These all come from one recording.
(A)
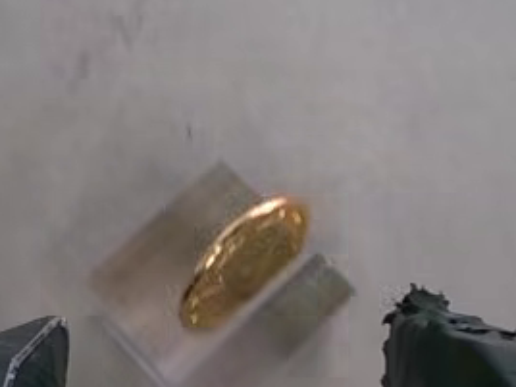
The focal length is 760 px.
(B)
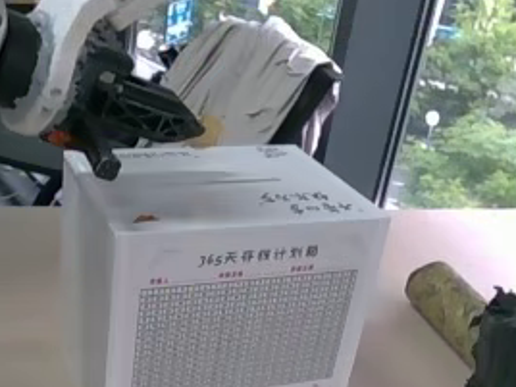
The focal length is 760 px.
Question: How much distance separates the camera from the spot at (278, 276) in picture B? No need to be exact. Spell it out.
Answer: Four hundred twenty-two millimetres.

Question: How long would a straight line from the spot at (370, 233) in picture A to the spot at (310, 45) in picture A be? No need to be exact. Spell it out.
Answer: Forty millimetres.

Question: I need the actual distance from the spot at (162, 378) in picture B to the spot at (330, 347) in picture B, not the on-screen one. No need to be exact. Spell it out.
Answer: One hundred three millimetres.

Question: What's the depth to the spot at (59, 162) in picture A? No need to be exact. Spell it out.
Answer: One hundred thirty-two millimetres.

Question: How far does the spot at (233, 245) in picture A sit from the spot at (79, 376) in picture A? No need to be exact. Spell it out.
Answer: Thirty-two millimetres.

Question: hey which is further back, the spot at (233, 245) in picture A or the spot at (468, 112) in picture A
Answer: The spot at (468, 112) in picture A.

